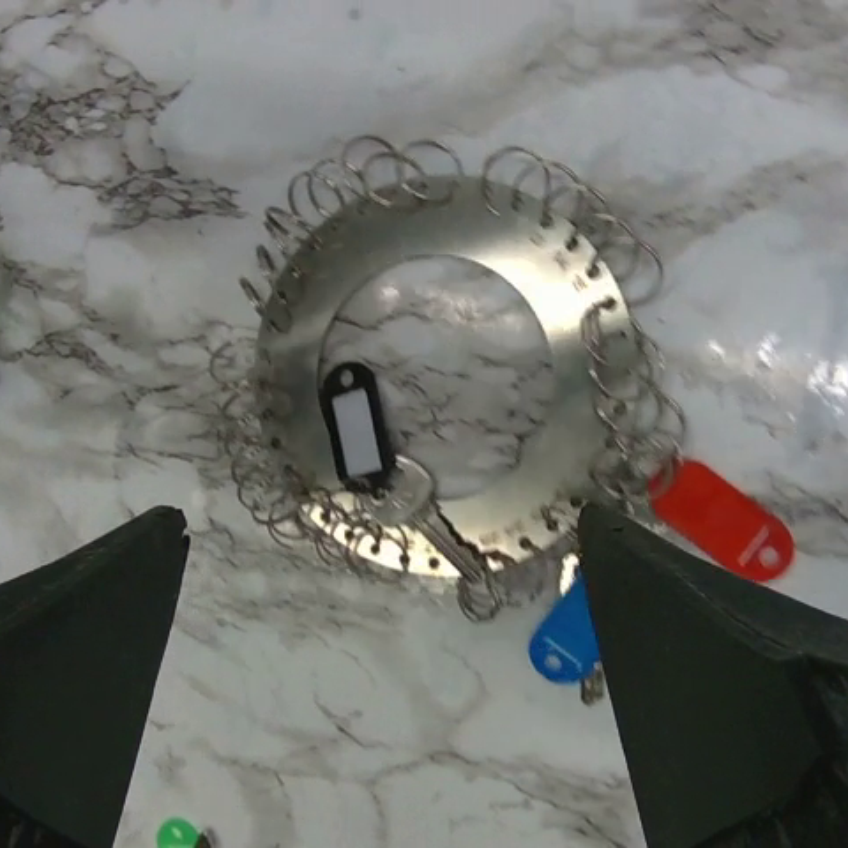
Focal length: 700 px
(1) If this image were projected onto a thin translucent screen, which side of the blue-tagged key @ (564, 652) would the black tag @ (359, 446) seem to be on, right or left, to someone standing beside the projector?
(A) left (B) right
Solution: (A)
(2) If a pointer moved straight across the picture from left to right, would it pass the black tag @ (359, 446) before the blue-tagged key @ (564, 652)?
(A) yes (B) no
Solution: (A)
